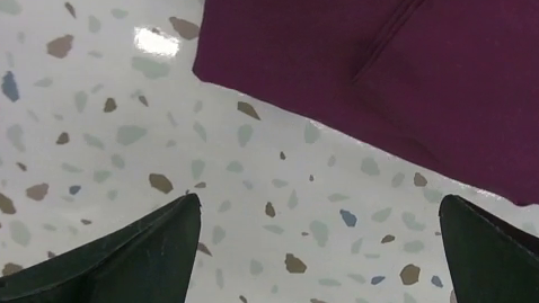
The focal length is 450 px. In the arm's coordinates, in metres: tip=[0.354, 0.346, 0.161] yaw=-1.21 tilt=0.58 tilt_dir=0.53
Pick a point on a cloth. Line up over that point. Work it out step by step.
Cloth: at (470, 21)
Going straight down, the gripper lands at: (344, 115)
Offset right in the picture ~ 0.067 m
Offset up in the picture ~ 0.056 m
Picture right, in the arm's axes = (cos(yaw), sin(yaw)) = (cos(-1.21), sin(-1.21)) = (0.353, -0.936)
Picture up, in the arm's axes = (-sin(yaw), cos(yaw)) = (0.936, 0.353)
Move = offset right * picture right + offset up * picture up = 0.067 * (0.353, -0.936) + 0.056 * (0.936, 0.353) = (0.076, -0.043) m
Target = tip + move = (0.354, 0.346) + (0.076, -0.043) = (0.430, 0.303) m
Distance to move = sqrt(0.076**2 + (-0.043)**2) = 0.087 m
Lined up to begin with (within 0.02 m)? 0.087 >= 0.02, so no
